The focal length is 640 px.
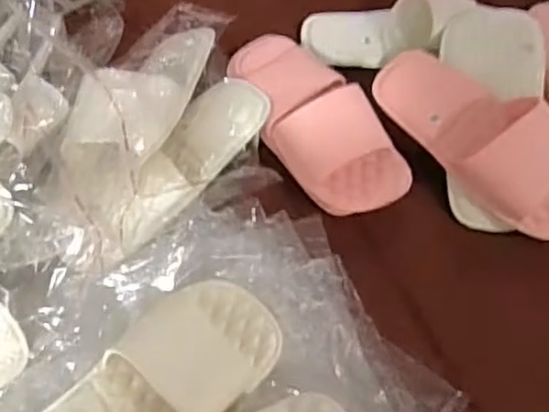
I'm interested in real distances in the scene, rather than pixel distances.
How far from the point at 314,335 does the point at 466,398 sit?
13.3 centimetres

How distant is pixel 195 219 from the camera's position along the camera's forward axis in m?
0.609

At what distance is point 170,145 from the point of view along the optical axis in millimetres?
669

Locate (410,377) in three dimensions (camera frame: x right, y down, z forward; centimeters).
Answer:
(11.1, 14.5, 59.0)

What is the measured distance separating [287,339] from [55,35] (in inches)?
15.56

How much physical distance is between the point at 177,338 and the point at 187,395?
57mm

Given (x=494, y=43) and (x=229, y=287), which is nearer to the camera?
(x=229, y=287)

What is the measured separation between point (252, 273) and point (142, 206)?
0.393 feet

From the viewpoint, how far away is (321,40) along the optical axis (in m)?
0.765

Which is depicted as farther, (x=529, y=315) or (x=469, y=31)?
(x=469, y=31)

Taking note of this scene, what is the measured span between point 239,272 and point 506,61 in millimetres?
361

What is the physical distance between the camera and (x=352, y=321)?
0.596 meters

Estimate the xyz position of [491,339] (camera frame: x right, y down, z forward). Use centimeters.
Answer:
(19.2, 11.9, 63.9)

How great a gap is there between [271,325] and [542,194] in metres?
0.286

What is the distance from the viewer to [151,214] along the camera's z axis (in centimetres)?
59.9

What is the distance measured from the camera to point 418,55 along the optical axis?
70.8 centimetres

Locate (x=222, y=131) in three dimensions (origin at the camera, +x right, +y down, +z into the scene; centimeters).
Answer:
(-5.6, -7.8, 66.8)

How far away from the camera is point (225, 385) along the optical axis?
0.538m

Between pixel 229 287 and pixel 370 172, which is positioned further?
pixel 370 172

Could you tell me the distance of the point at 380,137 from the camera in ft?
2.212

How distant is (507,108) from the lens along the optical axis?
668 millimetres
